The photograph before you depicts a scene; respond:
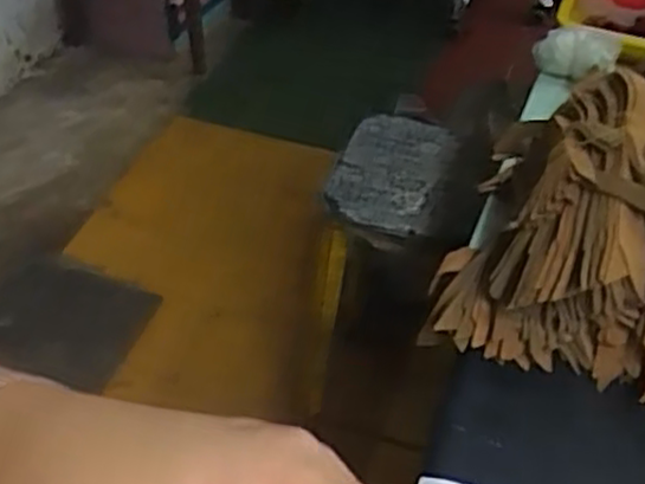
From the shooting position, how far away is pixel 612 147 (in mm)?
705

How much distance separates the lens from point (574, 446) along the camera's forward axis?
0.67 m

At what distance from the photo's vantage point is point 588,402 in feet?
2.27

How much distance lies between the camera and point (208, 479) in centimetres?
19.0

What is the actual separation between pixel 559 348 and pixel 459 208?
461mm

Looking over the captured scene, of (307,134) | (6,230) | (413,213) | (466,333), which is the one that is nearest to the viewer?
(466,333)

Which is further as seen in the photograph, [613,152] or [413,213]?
[413,213]

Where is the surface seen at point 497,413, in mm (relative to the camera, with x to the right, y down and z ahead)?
(142, 139, 685)

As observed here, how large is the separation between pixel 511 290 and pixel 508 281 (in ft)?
0.05

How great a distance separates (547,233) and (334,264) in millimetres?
548

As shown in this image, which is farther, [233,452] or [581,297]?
[581,297]

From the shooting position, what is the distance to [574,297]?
659 mm

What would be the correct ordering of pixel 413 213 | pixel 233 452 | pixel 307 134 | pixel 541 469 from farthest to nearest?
pixel 307 134
pixel 413 213
pixel 541 469
pixel 233 452

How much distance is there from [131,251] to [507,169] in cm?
124.1

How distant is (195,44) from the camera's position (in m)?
2.40

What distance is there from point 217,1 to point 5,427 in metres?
2.53

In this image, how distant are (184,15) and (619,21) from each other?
1.45 metres

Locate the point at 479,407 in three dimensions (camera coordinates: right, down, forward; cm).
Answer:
(12.7, 13.4, 68.2)

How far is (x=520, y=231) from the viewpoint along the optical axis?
732 mm

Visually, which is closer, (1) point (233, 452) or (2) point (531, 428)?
(1) point (233, 452)

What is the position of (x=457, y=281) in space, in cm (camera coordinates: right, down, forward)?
(12.6, 3.7, 79.5)

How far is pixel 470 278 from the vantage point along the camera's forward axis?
0.78 m

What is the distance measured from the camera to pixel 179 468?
0.19 metres
